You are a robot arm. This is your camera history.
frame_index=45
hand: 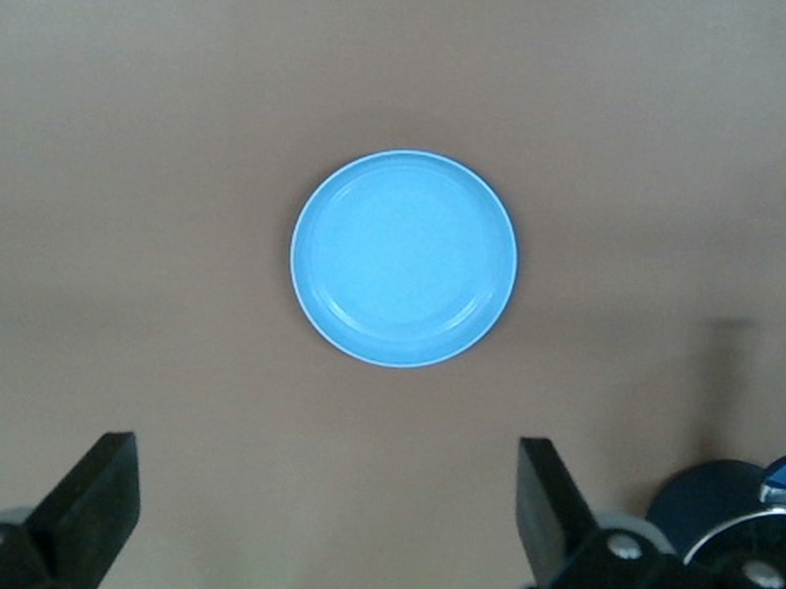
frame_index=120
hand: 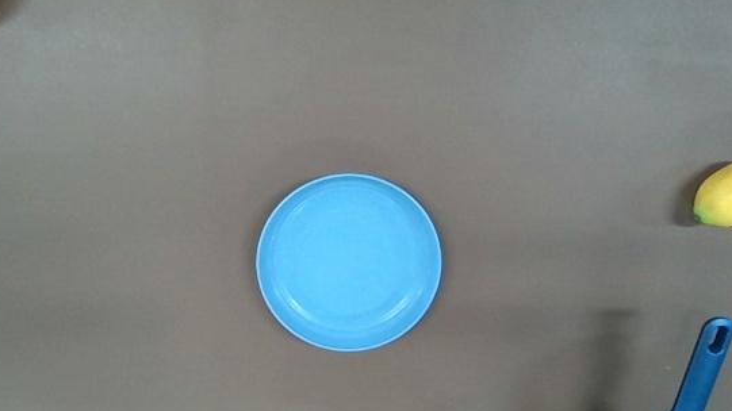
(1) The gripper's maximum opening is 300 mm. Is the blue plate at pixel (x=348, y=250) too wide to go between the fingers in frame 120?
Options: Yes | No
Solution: No
